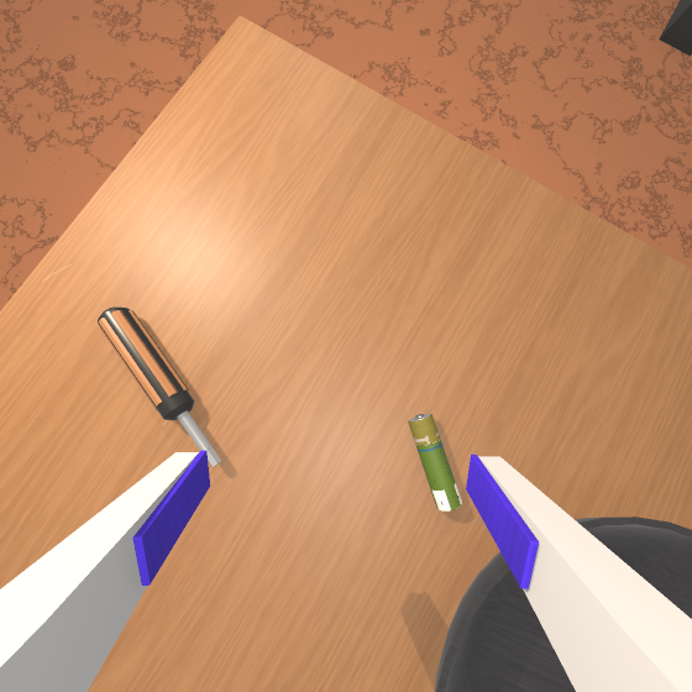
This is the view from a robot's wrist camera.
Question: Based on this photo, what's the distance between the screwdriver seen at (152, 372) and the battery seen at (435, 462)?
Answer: 16.0 centimeters

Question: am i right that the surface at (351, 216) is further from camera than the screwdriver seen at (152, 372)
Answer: Yes

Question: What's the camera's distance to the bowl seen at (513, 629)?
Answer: 16.3 centimeters

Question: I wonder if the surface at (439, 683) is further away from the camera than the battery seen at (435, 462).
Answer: No

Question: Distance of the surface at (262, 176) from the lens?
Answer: 19.8 centimeters

